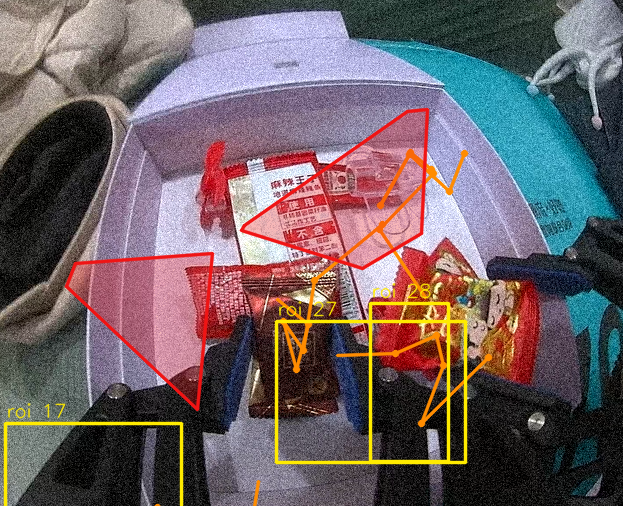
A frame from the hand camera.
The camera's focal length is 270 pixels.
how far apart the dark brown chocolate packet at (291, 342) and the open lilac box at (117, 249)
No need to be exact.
approximately 99 mm
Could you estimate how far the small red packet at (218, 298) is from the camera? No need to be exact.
approximately 121 mm
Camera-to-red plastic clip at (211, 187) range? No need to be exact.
approximately 150 mm
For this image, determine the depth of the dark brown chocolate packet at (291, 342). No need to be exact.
approximately 113 mm
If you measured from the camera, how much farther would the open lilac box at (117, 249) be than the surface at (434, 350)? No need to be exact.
approximately 23 mm
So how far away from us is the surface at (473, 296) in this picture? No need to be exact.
approximately 93 mm
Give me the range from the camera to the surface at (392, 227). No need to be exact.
approximately 168 mm
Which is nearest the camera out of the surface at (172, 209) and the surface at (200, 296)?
the surface at (200, 296)
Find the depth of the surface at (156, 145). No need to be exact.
approximately 155 mm
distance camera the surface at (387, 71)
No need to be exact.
approximately 165 mm
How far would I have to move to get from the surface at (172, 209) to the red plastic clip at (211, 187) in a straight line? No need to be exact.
approximately 42 mm
